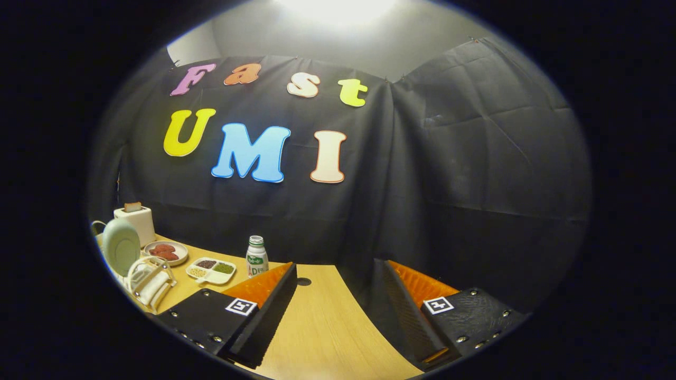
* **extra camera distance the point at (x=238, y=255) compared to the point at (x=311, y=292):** 23.6 cm
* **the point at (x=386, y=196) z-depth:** 85.2 cm
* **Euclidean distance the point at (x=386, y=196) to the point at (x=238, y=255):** 81.3 cm
